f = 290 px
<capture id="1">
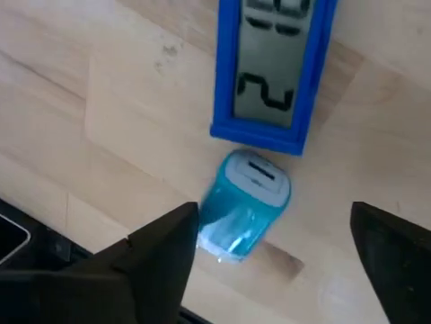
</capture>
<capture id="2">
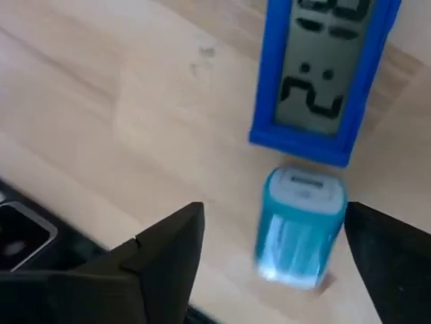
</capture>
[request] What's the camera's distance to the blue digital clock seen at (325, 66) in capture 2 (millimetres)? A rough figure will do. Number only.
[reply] 88
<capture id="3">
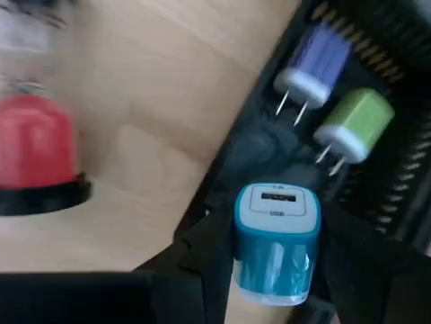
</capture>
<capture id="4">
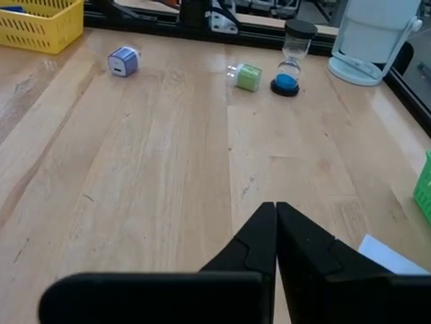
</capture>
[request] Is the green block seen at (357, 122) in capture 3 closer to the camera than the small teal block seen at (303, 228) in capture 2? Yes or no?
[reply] No.
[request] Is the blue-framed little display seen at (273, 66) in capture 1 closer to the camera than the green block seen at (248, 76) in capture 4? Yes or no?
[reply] Yes.
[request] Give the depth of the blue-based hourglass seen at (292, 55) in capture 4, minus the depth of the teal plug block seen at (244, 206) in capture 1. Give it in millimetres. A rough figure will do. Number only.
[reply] 312
